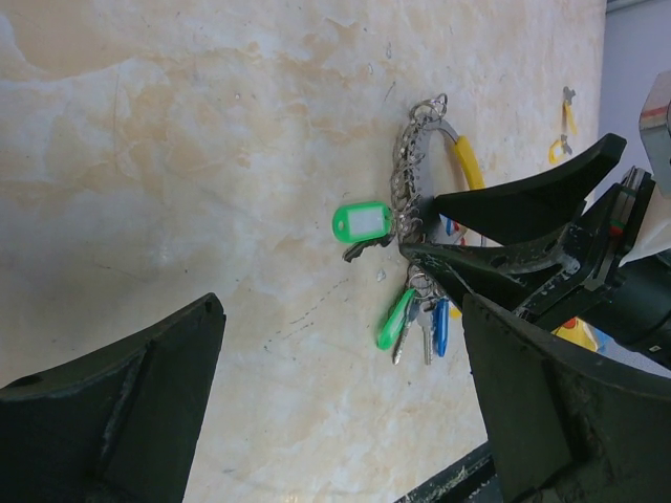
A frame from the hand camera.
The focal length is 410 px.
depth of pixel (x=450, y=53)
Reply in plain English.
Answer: Approximately 32.2 cm.
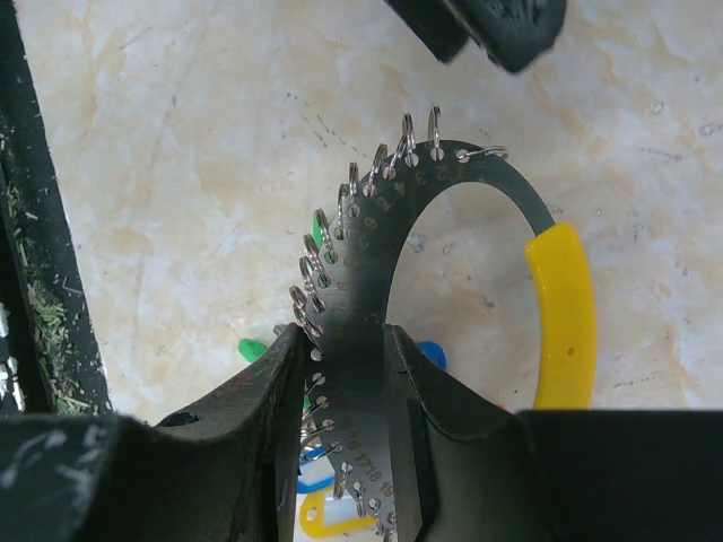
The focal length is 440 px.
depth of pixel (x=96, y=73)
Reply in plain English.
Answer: Approximately 22.7 cm.
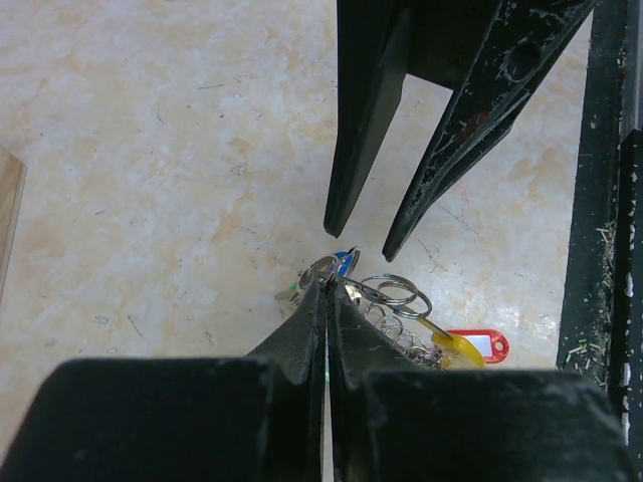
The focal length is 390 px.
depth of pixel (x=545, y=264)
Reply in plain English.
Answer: Approximately 28.6 cm.
